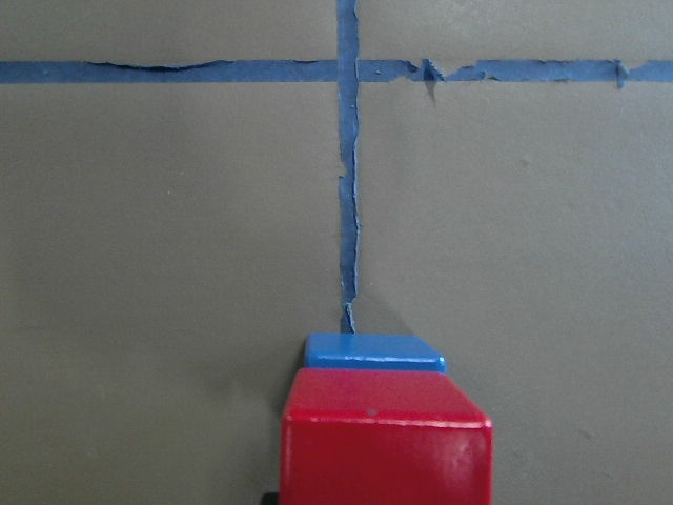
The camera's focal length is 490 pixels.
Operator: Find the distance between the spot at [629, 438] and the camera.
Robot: approx. 22.6 centimetres
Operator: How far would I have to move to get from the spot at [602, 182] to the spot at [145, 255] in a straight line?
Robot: approx. 21.2 centimetres
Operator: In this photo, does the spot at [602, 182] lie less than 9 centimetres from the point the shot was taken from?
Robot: no
